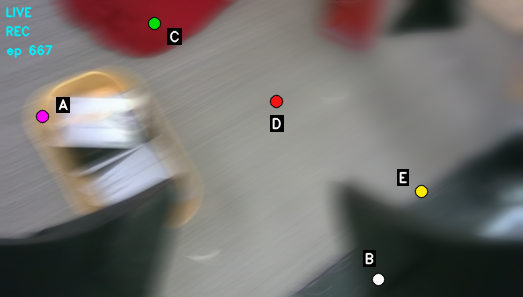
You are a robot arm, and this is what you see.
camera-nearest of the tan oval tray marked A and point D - The tan oval tray marked A
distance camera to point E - 40.6 centimetres
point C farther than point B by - 21.5 centimetres
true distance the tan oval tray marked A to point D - 26.8 centimetres
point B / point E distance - 37.2 centimetres
